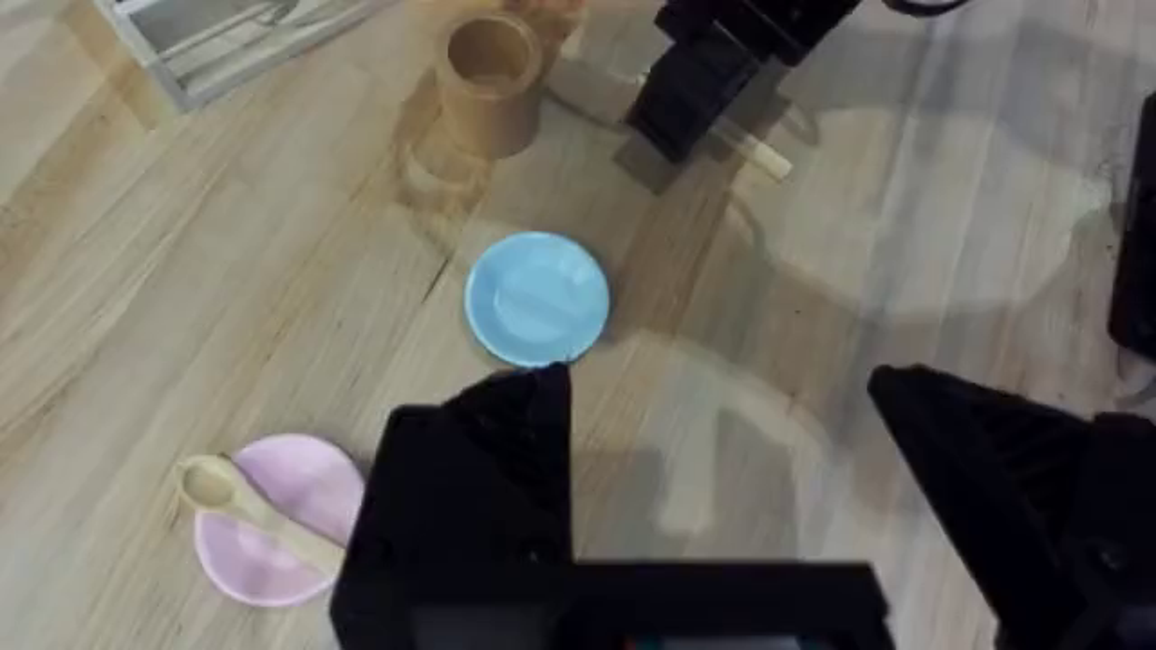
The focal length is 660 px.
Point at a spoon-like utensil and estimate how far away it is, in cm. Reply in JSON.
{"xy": [214, 486], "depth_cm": 30.9}
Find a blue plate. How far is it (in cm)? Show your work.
Pixel: (535, 286)
Edge pixels: (465, 300), (609, 300)
Size in the image = 609 − 465 = 144 px
Physical size ≈ 8.0 cm
Depth = focal length × physical size ÷ size in the image = 660 × 8.0 ÷ 144 = 36.7 cm
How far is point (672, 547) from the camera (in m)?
0.340
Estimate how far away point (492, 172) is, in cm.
39.5
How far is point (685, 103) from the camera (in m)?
0.314
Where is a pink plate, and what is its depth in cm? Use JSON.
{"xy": [295, 466], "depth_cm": 32.3}
